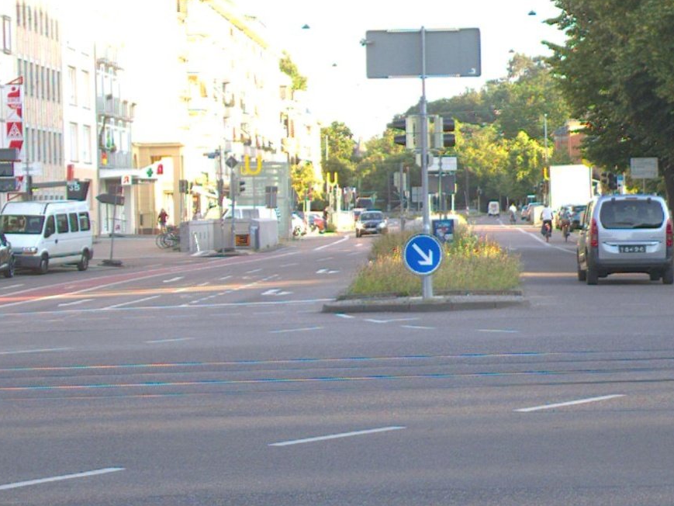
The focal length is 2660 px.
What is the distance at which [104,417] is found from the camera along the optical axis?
19968 mm

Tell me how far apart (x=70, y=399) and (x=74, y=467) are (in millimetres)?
5750

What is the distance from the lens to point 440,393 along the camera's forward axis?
21.8 metres

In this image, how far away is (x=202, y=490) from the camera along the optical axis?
49.3 ft

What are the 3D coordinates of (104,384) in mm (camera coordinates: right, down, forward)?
(-2115, 1185, 24331)

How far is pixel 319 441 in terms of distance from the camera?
58.4ft

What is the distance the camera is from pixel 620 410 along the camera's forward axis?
19.7m

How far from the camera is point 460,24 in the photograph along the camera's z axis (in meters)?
46.0

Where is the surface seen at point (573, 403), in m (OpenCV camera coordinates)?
(1.80, 1.14, 20.14)

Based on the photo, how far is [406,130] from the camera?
41.8m

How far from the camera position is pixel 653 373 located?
23375 mm

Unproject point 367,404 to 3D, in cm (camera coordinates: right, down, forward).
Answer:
(23, 117, 2058)

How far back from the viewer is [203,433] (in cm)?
1845
